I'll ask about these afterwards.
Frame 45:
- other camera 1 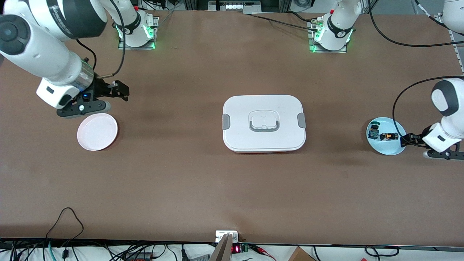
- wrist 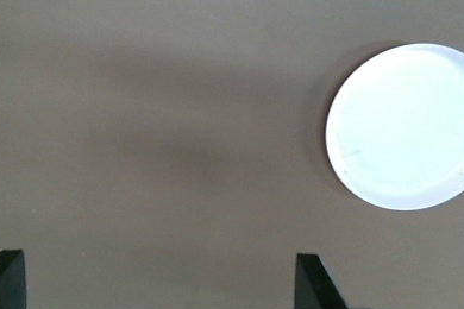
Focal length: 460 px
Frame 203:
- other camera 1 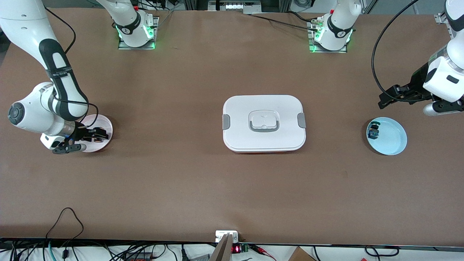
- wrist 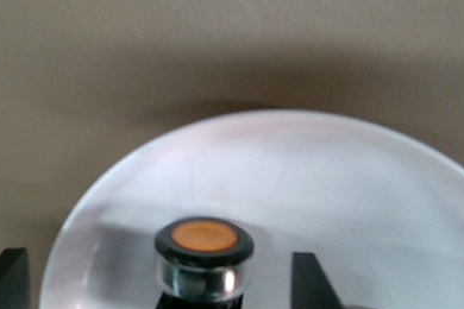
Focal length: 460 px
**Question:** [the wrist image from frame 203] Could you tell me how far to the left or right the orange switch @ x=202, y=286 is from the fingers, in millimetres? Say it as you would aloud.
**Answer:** right: thirteen millimetres

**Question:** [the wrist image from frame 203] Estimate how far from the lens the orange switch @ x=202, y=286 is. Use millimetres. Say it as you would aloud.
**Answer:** one hundred forty-eight millimetres

